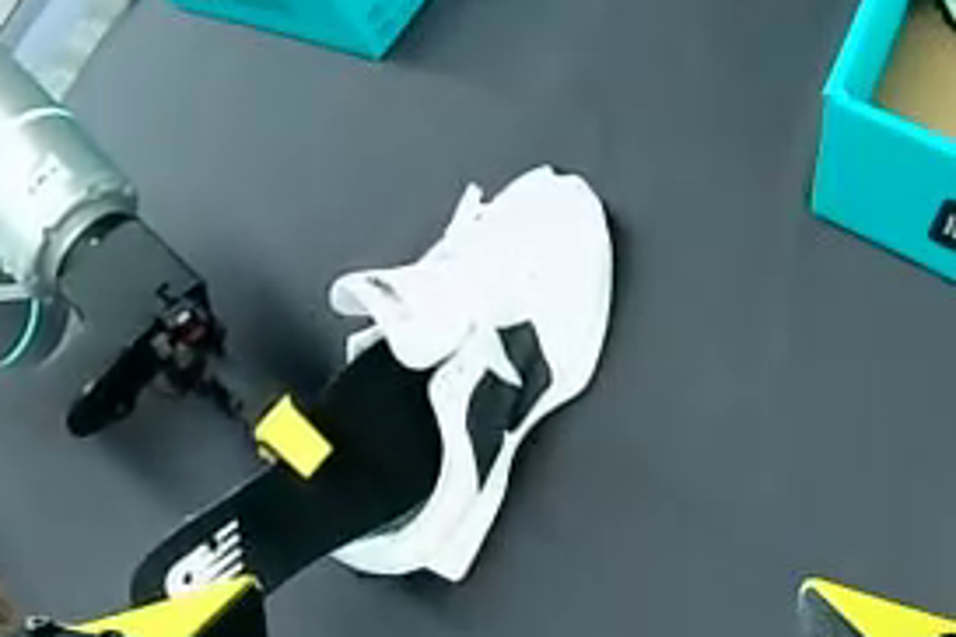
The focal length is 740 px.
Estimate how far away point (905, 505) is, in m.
0.41
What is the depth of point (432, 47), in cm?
62.0
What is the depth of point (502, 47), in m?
0.60
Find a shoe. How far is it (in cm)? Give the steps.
Location: (506, 306)
Edge pixels: (468, 189), (478, 552)
Size in the image = √((478 − 468)² + (552 − 189)²) = 363 px
Actual size ≈ 23.5 cm
Distance = focal length × actual size / size in the image = 740 × 23.5 / 363 = 47.9 cm
